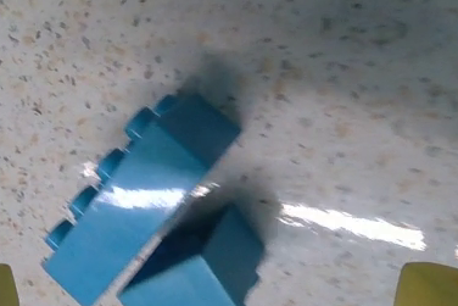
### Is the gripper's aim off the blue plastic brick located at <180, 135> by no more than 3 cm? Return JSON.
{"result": true}

